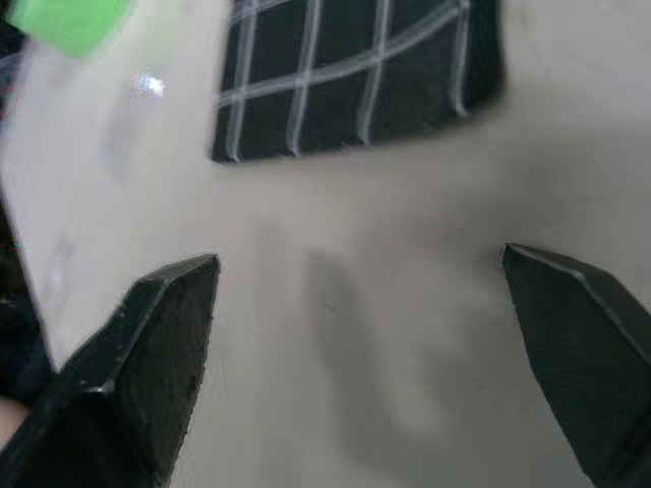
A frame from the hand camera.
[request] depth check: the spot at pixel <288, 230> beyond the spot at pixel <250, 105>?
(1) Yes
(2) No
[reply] 2
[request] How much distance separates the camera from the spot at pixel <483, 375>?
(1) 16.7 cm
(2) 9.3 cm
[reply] 2
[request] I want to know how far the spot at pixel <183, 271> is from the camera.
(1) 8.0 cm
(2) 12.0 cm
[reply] 1
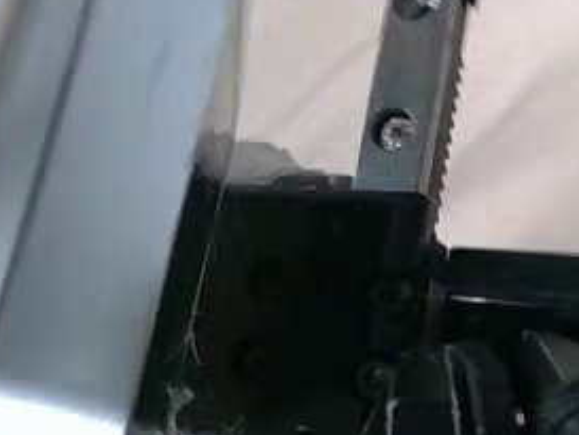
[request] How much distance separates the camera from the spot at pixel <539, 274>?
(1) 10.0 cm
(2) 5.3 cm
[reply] 1
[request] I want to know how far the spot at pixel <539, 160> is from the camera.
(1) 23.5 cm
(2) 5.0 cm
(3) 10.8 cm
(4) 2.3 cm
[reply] 1
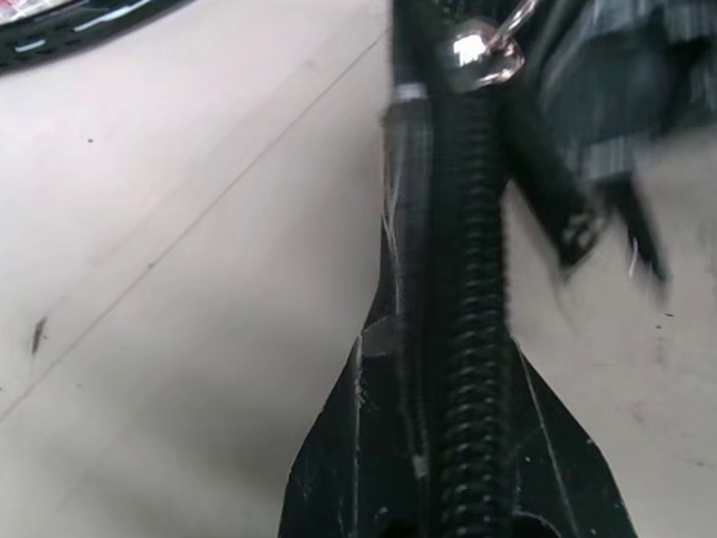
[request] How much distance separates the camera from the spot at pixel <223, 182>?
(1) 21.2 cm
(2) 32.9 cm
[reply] 1
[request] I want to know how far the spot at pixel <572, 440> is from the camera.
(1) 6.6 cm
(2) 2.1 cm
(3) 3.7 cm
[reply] 1
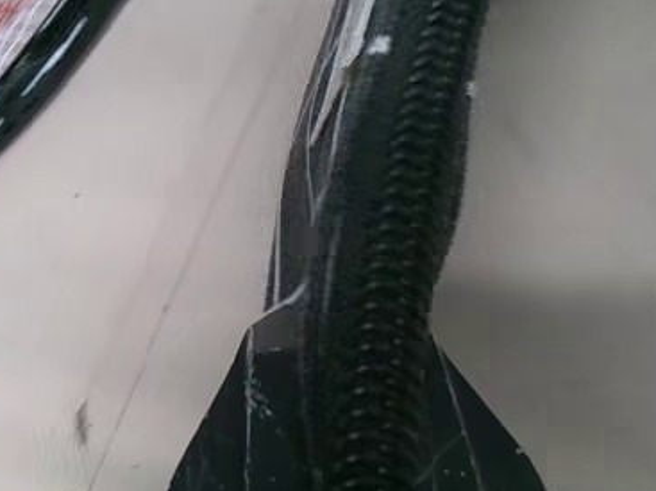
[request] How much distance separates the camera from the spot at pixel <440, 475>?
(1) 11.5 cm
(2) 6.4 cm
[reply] 2
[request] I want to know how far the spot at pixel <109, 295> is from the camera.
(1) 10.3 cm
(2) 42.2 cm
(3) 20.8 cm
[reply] 3
